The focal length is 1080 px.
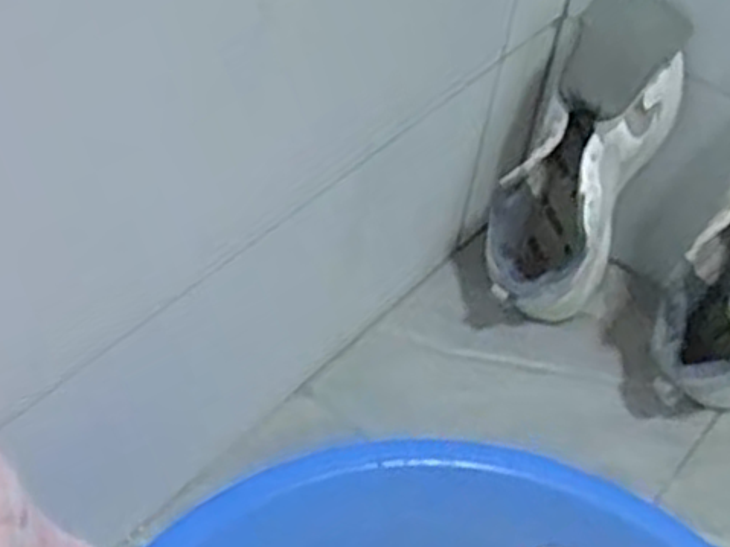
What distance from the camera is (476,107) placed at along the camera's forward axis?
92.8cm

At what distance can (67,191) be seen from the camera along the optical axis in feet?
2.81

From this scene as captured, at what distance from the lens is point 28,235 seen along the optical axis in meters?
0.88

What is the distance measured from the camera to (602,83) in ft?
3.01

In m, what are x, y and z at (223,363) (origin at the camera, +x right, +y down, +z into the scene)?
(-0.106, 0.067, 0.807)

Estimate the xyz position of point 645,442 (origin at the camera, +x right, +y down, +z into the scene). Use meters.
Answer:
(0.254, 0.153, 0.991)

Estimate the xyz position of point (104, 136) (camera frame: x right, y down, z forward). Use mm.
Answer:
(-201, -106, 822)

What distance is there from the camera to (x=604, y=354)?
1.04 meters

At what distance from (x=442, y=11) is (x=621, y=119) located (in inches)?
8.40

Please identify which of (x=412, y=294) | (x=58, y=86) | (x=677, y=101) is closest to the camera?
(x=58, y=86)

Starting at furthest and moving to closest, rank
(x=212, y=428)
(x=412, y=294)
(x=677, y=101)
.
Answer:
(x=412, y=294)
(x=677, y=101)
(x=212, y=428)

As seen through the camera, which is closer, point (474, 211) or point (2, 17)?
point (2, 17)

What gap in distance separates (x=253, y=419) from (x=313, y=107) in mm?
287

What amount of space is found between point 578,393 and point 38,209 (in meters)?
0.51

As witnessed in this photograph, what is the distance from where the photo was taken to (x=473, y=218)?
1.03m

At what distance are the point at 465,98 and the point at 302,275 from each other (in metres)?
0.21

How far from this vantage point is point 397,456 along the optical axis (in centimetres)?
68.8

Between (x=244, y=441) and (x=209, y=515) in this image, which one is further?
(x=244, y=441)

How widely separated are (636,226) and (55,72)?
1.913ft

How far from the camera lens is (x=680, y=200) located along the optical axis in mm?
1039

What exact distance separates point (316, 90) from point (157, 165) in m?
0.18

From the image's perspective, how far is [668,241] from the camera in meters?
1.07
